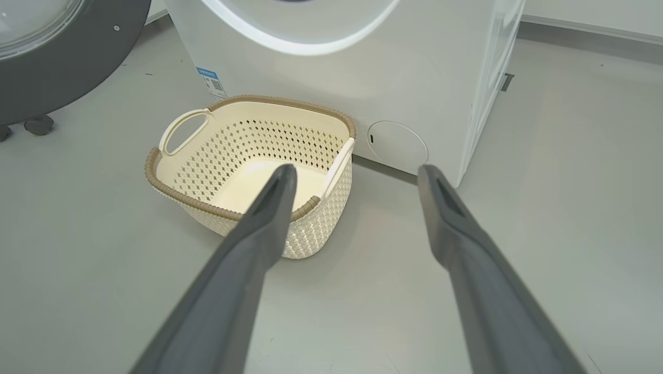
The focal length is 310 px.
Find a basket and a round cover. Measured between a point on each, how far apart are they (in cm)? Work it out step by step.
Basket: at (319, 222), depth ≈ 42.4 cm
Round cover: at (396, 146), depth ≈ 53.1 cm
Difference in the image plane ≈ 16.3 cm
Depth difference = 53.1 - 42.4 = 10.7 cm
Distance = √(difference in the image plane² + depth difference²) = √(16.3² + 10.7²) = 19.5 cm
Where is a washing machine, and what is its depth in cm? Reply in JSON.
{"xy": [383, 63], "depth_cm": 43.0}
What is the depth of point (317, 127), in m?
0.546
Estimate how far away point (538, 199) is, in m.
0.538
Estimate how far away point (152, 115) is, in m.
0.836
